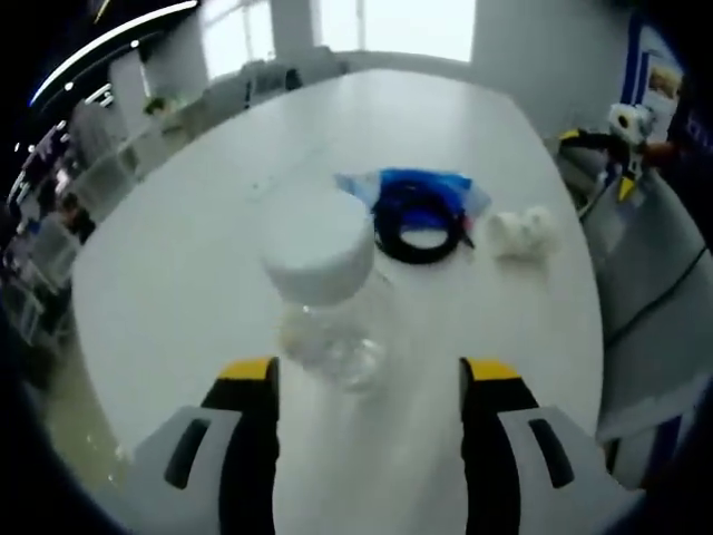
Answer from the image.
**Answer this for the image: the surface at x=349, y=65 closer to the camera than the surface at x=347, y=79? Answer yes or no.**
no

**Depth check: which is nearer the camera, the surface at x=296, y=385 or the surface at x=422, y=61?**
the surface at x=296, y=385

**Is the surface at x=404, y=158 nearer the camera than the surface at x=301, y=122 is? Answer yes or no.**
yes

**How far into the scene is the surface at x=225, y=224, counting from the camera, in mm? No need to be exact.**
roughly 321 millimeters

